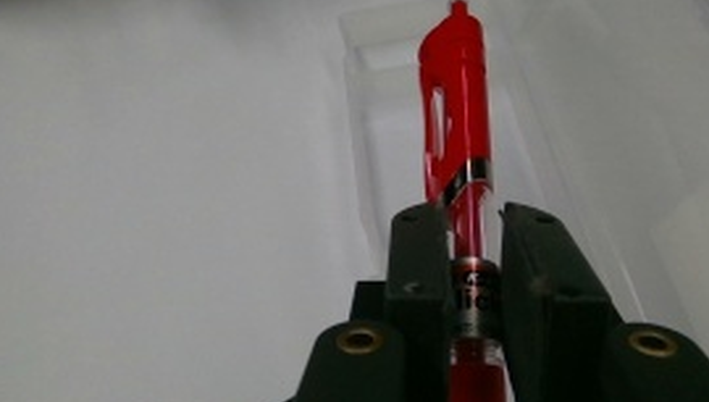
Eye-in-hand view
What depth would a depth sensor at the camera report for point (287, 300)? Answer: Approximately 0.210 metres
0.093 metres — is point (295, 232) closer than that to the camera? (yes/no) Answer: No
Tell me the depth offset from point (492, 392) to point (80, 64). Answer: Approximately 0.223 metres
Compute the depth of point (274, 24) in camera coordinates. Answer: Approximately 0.303 metres
